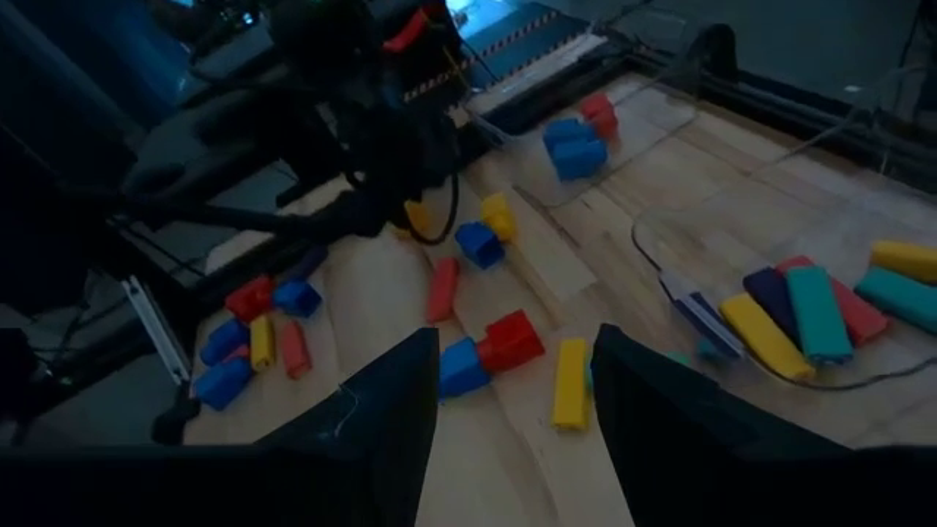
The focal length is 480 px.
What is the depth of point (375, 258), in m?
0.615
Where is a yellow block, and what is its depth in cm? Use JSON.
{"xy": [766, 338], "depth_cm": 33.3}
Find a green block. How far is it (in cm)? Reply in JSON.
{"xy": [824, 343], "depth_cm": 30.2}
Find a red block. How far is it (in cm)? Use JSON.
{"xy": [867, 322], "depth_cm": 31.6}
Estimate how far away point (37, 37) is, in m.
3.071
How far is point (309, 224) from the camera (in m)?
0.652
